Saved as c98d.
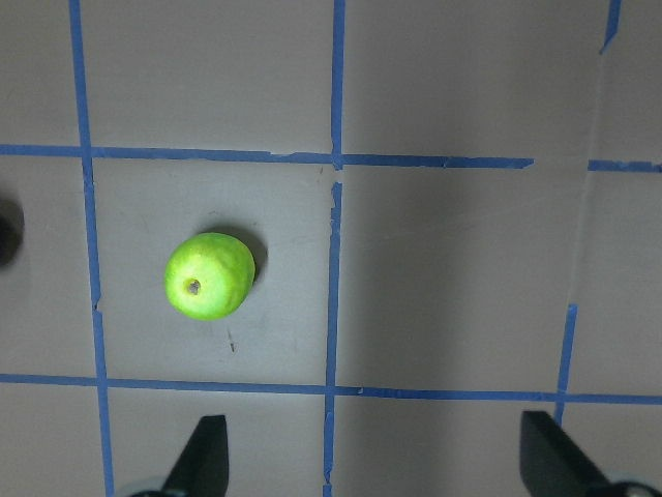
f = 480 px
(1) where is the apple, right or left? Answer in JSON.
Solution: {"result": "left"}
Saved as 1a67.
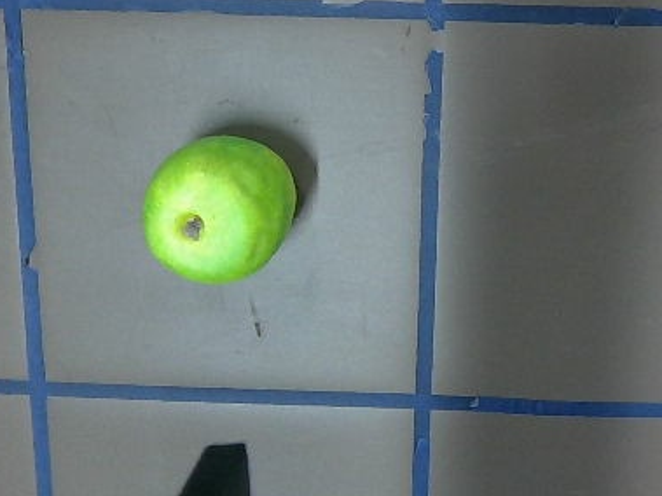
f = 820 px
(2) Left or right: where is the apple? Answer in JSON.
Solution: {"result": "left"}
